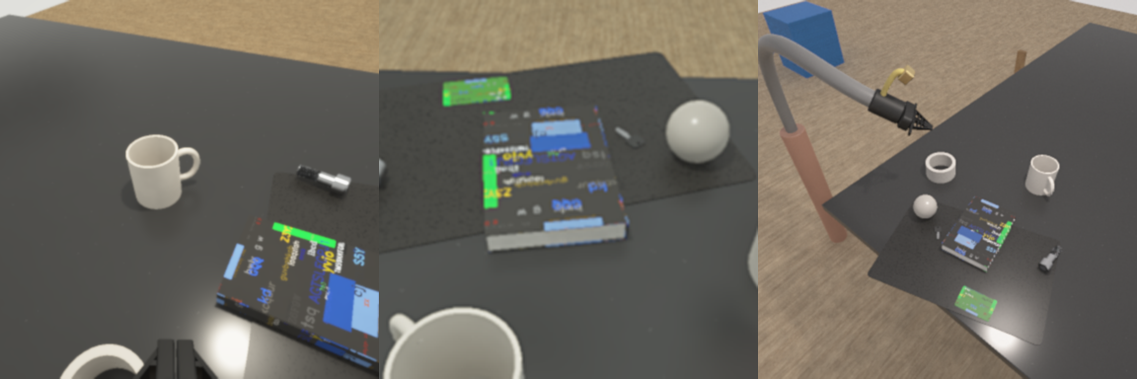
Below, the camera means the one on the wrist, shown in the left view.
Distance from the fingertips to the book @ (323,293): 11.5in.
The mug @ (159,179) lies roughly 13.2in from the fingertips.
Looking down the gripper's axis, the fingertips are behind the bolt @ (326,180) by 14.3in.
